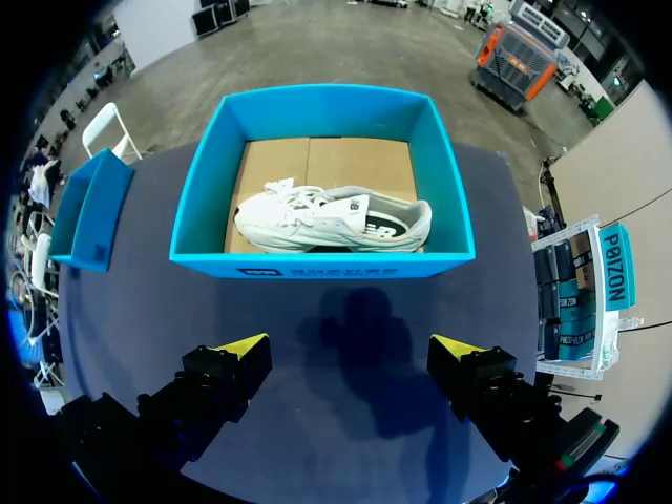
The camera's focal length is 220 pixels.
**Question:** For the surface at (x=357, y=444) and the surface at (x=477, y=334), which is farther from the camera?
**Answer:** Probably the surface at (x=477, y=334).

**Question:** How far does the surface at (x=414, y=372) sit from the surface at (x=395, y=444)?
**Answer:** Best guess: 6 in.

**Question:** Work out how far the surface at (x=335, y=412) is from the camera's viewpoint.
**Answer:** I'd estimate 12 in.

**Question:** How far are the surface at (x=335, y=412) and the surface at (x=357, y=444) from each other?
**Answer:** Approximately 3 in.

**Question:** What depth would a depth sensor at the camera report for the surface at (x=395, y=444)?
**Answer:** 12 in.

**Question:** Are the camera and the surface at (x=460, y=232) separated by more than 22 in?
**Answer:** no

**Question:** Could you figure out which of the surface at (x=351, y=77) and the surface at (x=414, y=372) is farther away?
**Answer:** Probably the surface at (x=351, y=77).

